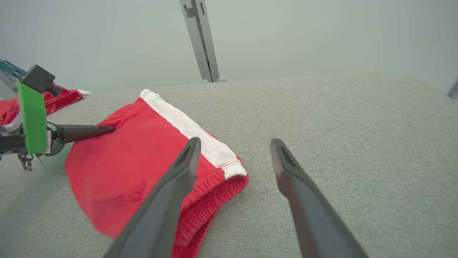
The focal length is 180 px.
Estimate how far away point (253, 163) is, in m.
0.224
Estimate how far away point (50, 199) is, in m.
0.234
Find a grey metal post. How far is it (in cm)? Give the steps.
Pixel: (200, 39)
Edges: (191, 43), (211, 38)
Size in the image = sqrt((211 - 191)^2 + (43 - 38)^2) = 21 px
Real size ≈ 7.8 cm
Depth = focal length * real size / size in the image = 180 * 7.8 / 21 = 66.9 cm
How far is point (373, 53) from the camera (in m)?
0.604
